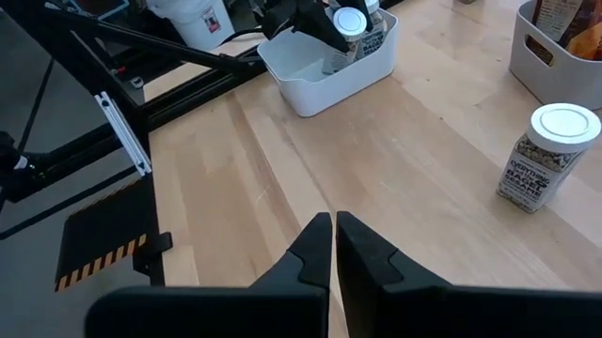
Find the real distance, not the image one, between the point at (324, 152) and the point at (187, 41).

207.3 centimetres

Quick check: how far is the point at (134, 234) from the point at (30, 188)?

104.9 centimetres

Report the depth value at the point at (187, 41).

211.5 centimetres

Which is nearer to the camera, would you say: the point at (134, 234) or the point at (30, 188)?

the point at (30, 188)

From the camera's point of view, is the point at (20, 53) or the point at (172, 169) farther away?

the point at (20, 53)

